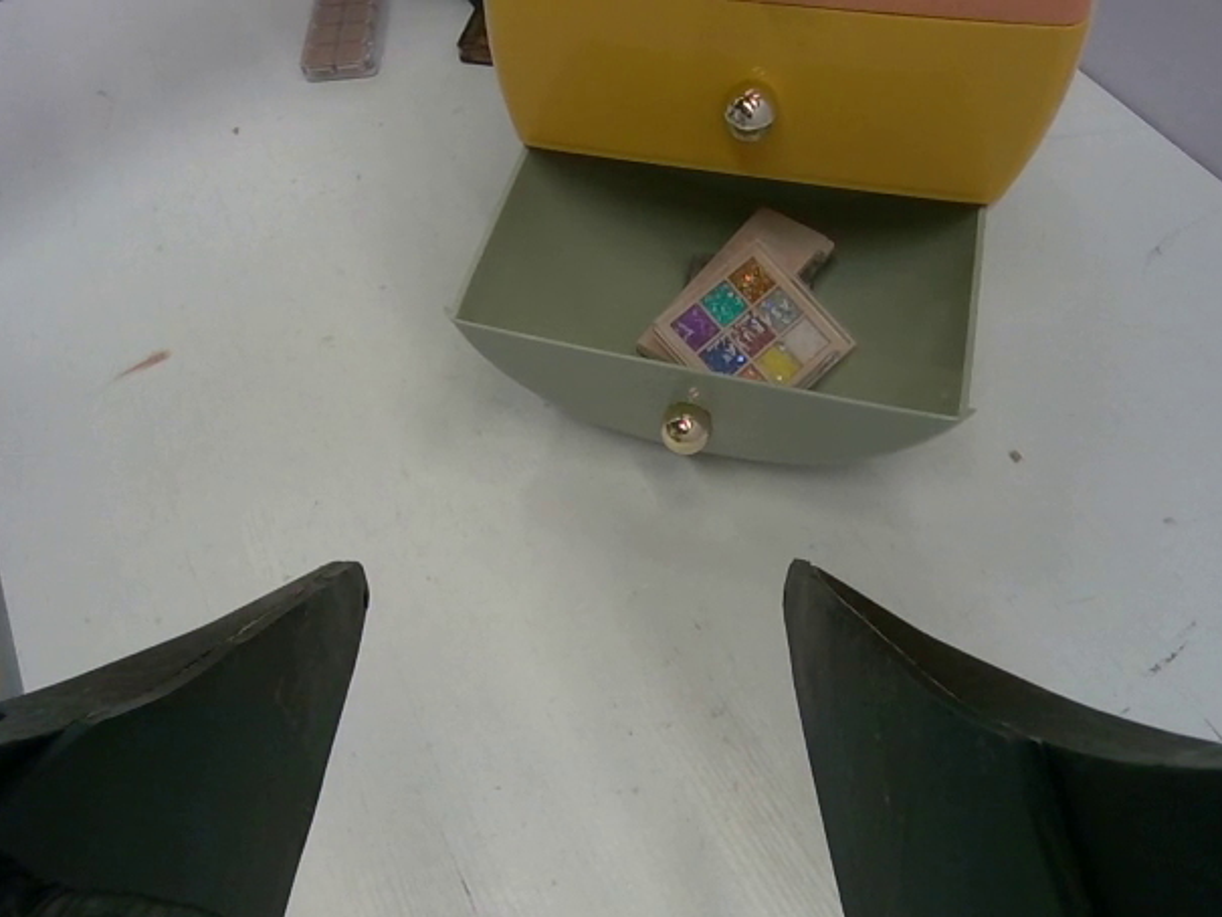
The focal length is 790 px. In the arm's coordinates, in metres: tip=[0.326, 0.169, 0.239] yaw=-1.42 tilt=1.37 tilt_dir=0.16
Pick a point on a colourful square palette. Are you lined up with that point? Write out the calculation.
Colourful square palette: pixel (746, 324)
Going straight down, the gripper lands at: (616, 766)
Gap right in the picture ~ 0.063 m
Gap up in the picture ~ 0.191 m
Picture right, in the arm's axes = (cos(yaw), sin(yaw)) = (cos(-1.42), sin(-1.42)) = (0.150, -0.989)
Picture up, in the arm's axes = (-sin(yaw), cos(yaw)) = (0.989, 0.150)
Move = gap right * picture right + gap up * picture up = 0.063 * (0.150, -0.989) + 0.191 * (0.989, 0.150) = (0.198, -0.034) m
New position = tip + move = (0.326, 0.169) + (0.198, -0.034) = (0.524, 0.135) m
Length of the move = sqrt(0.198**2 + (-0.034)**2) = 0.201 m
Lined up (within 0.02 m)? 0.201 >= 0.02, so no
